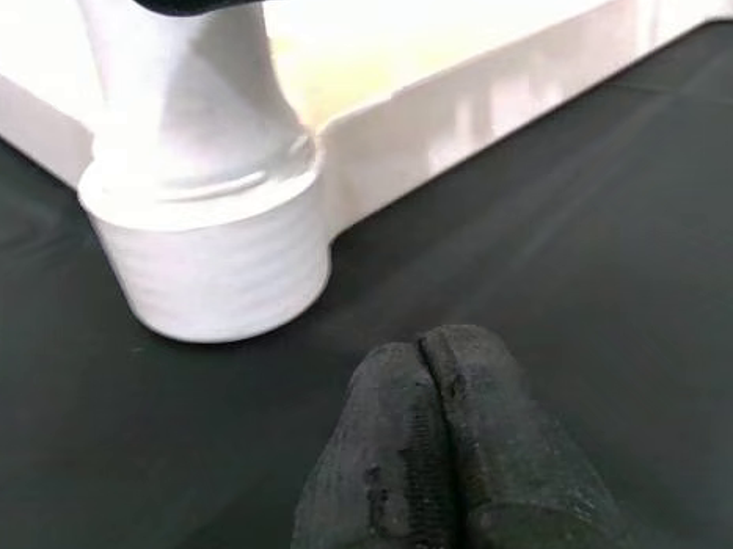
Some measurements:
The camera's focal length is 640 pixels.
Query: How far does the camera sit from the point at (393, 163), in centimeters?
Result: Around 21cm.
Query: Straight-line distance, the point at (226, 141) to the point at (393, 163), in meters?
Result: Around 0.08m.
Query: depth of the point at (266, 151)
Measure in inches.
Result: Around 6in.
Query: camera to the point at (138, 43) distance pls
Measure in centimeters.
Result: Around 12cm.
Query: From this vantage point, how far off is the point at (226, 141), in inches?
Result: Around 5in.
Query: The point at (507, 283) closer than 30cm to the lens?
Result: Yes.
